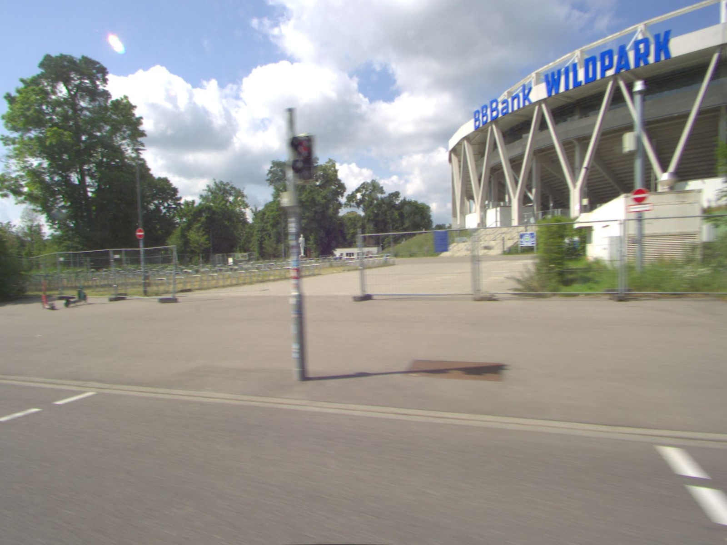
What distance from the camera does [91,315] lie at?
13290 millimetres

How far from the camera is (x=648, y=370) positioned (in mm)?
5992

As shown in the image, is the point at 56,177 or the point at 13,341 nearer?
the point at 13,341

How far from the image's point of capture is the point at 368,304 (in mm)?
13320

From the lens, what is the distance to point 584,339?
308 inches

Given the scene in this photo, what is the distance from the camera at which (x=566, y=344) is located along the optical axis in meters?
7.55

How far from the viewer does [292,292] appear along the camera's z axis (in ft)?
60.1

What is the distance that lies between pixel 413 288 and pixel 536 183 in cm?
6662

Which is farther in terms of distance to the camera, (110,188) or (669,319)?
(110,188)

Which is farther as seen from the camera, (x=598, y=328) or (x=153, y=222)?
(x=153, y=222)

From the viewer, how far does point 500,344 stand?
7751 millimetres

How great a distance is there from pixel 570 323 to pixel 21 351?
1109cm

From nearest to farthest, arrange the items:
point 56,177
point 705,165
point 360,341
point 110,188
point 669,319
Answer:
point 360,341 < point 669,319 < point 56,177 < point 110,188 < point 705,165

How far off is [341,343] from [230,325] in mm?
3578

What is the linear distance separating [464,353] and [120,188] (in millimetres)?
44515

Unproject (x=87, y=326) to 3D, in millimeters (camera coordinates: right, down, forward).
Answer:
(-7281, 1357, 11293)

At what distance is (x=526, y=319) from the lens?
10074 mm

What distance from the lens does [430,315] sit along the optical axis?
11.0 meters

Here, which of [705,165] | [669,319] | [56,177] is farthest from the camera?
[705,165]

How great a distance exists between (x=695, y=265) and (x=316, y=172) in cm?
1479

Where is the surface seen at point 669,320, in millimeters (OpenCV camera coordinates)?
(6060, 933, 9263)

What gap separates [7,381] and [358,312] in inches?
300

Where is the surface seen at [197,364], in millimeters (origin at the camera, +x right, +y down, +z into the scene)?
(-2671, 1421, 6973)
